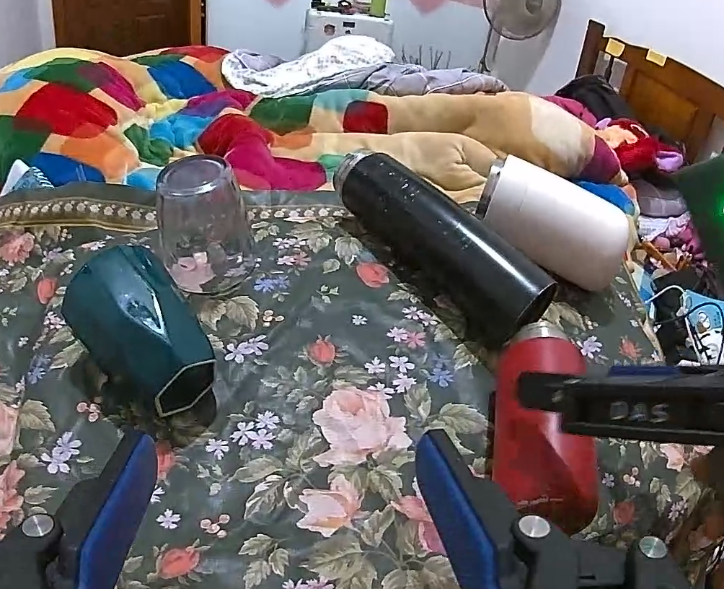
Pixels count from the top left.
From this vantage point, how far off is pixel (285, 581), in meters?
0.178 m from the camera.

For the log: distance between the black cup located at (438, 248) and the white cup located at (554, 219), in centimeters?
The distance is about 11.6 cm.

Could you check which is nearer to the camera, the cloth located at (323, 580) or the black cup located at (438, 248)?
The cloth is the nearer one.

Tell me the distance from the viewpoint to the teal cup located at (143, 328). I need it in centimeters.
20.6 cm, roughly.

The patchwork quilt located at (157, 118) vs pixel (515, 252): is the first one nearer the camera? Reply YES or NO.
NO

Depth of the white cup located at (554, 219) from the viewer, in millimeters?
That's 346 mm.

